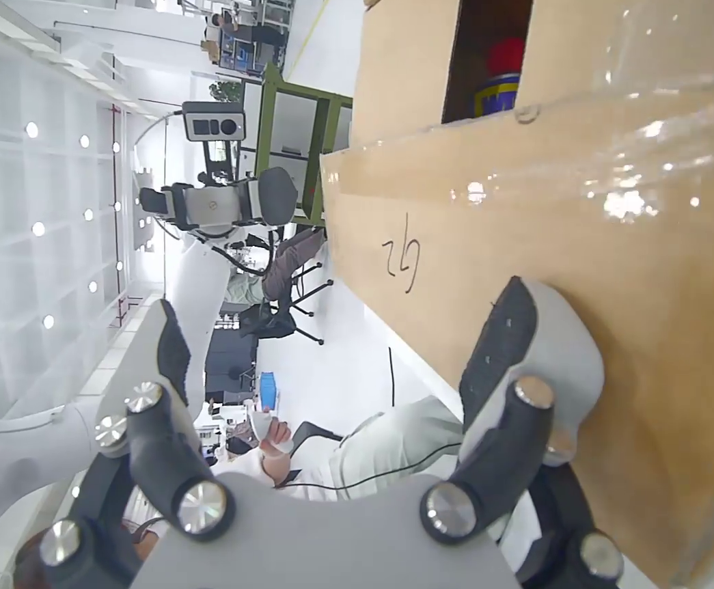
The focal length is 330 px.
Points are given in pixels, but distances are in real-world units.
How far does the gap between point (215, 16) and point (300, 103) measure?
446.1 centimetres

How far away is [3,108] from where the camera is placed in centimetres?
368.4

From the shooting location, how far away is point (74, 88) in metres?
4.975

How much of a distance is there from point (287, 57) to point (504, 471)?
5876 millimetres

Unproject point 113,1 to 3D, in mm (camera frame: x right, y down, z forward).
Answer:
(-4140, -4988, 4682)

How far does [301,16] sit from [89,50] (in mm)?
3529

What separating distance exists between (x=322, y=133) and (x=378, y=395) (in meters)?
1.428

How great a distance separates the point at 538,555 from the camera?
6.6cm

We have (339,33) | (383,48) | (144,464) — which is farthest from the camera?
(339,33)

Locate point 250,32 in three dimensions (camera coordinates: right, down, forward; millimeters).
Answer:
(-1537, -3773, 4290)

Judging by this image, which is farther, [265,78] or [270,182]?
[265,78]

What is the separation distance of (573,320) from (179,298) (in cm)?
47.7

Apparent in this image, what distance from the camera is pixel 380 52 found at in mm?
238

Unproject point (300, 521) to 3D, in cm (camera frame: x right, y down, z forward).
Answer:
(-1.0, 3.8, 5.4)

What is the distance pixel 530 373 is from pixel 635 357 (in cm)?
3.4

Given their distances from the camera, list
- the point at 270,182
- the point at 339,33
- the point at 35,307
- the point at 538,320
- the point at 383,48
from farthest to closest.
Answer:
the point at 35,307
the point at 339,33
the point at 270,182
the point at 383,48
the point at 538,320

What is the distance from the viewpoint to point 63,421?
0.360m

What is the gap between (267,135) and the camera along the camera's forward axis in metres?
1.414

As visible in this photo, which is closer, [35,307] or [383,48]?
[383,48]

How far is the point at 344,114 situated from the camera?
160.5cm

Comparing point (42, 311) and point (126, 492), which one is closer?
point (126, 492)

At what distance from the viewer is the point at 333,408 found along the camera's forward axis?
97.27 inches

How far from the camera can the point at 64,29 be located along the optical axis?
13.591ft
